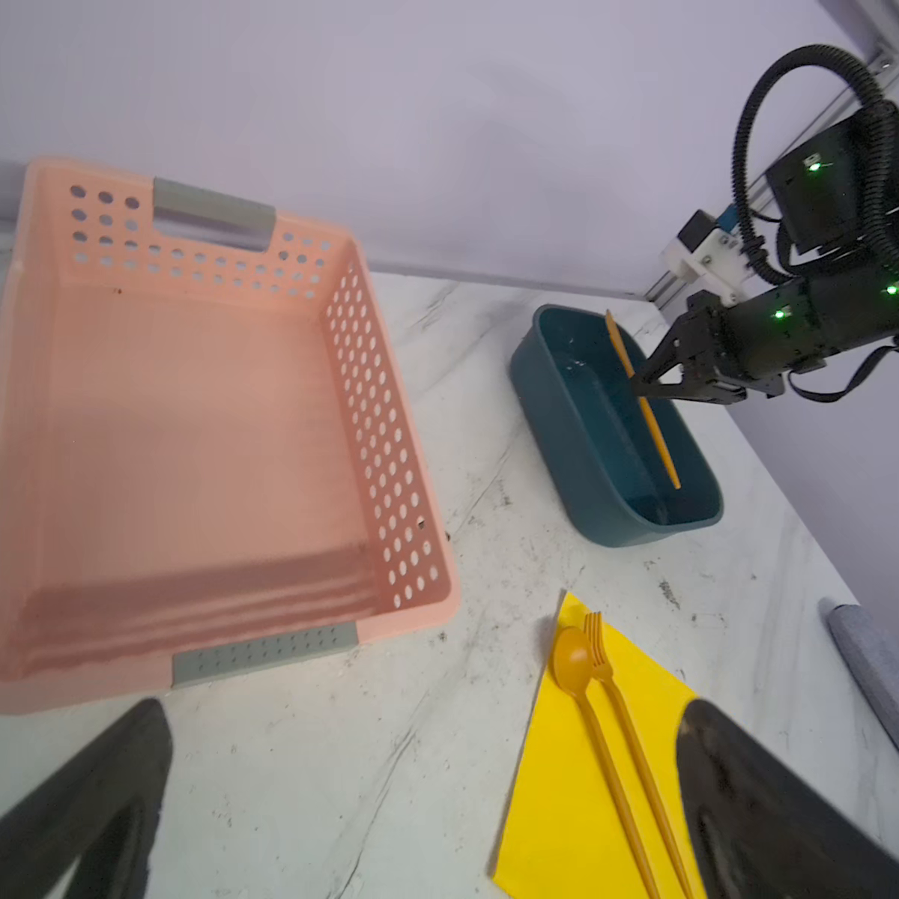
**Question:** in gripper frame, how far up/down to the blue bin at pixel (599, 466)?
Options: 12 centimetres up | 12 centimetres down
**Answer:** 12 centimetres down

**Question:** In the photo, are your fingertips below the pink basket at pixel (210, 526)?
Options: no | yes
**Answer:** yes

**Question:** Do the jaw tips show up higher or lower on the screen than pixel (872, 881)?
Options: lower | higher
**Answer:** higher

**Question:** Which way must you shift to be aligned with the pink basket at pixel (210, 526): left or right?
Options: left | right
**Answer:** left

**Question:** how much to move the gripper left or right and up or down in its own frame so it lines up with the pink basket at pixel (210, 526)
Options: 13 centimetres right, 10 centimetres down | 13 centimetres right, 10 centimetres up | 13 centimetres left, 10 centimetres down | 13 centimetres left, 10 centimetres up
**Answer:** 13 centimetres left, 10 centimetres down

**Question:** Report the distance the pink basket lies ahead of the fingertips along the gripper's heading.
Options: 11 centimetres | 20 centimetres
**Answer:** 20 centimetres

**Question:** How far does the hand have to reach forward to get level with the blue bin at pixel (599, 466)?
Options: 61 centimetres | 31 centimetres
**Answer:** 31 centimetres

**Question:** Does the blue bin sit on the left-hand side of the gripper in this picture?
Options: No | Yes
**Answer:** No

